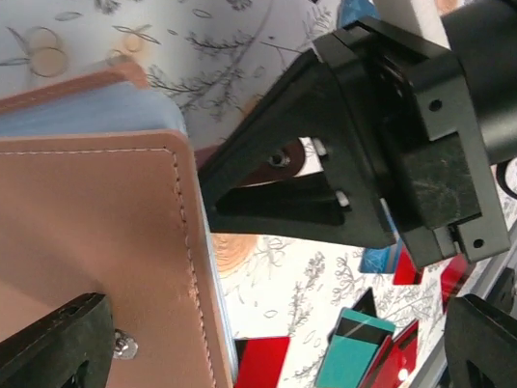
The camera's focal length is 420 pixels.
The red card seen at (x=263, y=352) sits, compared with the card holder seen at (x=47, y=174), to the right in the photo.
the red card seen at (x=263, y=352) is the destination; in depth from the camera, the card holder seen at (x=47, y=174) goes farther
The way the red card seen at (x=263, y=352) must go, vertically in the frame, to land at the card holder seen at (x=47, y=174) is up.
